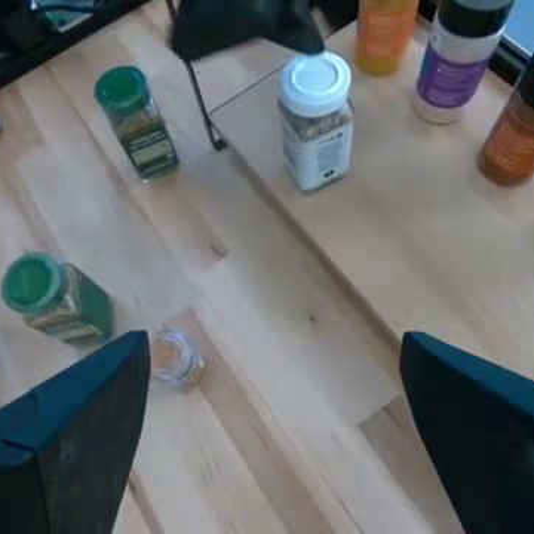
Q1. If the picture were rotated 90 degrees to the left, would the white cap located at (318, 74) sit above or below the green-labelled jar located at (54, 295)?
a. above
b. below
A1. a

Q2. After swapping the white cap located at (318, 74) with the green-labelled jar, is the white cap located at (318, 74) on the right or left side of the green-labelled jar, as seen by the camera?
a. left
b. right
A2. a

